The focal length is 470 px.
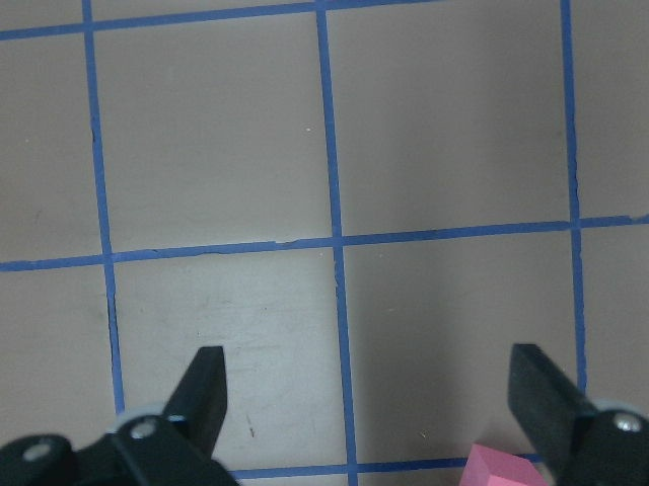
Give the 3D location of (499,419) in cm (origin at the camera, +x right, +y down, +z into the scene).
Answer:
(17.0, 18.3, 48.4)

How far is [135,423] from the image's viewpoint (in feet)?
0.325

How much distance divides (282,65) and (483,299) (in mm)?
310

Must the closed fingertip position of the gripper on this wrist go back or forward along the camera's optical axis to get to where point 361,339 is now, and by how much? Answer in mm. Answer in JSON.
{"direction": "forward", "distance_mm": 324}

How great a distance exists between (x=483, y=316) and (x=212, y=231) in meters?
0.288

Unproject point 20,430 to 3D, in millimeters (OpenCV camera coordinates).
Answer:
(-328, 200, 496)

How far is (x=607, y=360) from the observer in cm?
47.9

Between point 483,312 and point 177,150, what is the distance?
1.146 feet

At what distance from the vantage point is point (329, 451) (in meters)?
0.489

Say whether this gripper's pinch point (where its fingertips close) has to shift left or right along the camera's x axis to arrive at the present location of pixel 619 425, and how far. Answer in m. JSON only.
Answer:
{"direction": "right", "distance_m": 0.047}

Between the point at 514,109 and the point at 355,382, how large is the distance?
317 millimetres

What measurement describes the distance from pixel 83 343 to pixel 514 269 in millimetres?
448

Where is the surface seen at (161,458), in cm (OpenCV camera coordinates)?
(-3.2, 4.1, 8.9)

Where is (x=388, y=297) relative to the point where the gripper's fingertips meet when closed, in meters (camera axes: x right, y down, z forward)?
(0.046, 0.018, 0.322)

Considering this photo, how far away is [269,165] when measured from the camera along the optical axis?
478mm

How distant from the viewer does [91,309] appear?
489 mm

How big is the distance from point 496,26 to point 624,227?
23.7cm

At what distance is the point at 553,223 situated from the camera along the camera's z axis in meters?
0.474

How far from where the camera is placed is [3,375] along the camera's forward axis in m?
0.494

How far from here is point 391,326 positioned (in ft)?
1.581

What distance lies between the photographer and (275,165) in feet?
1.569

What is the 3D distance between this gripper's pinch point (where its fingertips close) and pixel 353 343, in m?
0.331
